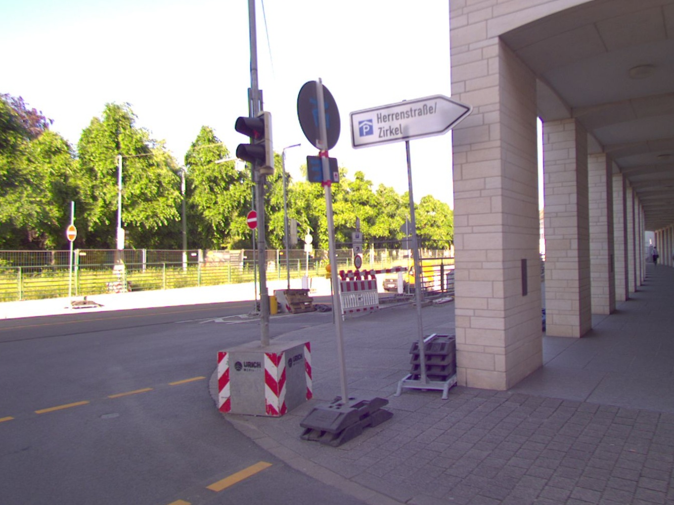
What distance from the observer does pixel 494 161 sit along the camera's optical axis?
5.11 meters

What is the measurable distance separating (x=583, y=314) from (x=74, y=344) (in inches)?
402

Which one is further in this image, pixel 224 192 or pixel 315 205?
pixel 315 205

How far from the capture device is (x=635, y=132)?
983 cm

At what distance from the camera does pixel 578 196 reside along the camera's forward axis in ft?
26.7

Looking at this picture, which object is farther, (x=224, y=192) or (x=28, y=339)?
(x=224, y=192)

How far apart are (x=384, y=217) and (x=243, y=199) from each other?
22.5 meters

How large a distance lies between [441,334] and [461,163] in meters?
5.35

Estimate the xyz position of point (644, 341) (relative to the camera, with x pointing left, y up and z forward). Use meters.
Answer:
(-4.91, -1.38, 7.72)

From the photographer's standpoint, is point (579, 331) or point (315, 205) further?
point (315, 205)

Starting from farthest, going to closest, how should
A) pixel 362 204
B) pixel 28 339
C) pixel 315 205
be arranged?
1. pixel 362 204
2. pixel 315 205
3. pixel 28 339

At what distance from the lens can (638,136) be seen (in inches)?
398

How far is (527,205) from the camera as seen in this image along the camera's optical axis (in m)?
5.66

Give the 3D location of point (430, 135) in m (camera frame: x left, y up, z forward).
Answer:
(-0.96, 1.16, 5.07)

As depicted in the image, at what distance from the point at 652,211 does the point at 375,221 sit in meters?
30.2

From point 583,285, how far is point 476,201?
4076 millimetres

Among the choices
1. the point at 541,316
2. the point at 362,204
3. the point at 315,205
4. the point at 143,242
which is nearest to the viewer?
the point at 541,316

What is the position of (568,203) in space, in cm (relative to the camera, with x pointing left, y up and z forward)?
(-389, 81, 822)

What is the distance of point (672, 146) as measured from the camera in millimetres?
10806

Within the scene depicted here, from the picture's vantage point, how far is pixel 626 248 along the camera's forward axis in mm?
14005

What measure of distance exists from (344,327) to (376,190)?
160ft

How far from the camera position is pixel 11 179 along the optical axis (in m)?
24.1

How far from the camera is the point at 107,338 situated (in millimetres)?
12030
